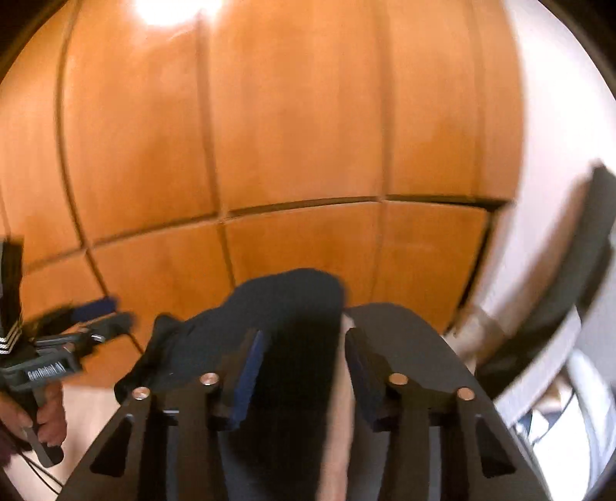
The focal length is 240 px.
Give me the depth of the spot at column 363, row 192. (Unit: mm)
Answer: It's 468 mm away.
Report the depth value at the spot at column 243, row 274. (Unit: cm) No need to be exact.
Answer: I'd estimate 51 cm.
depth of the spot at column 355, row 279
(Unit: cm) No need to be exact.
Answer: 58 cm from the camera.
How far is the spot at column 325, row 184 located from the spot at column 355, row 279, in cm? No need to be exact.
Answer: That's roughly 25 cm.
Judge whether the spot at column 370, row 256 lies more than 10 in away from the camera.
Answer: Yes
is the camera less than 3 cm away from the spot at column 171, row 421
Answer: No
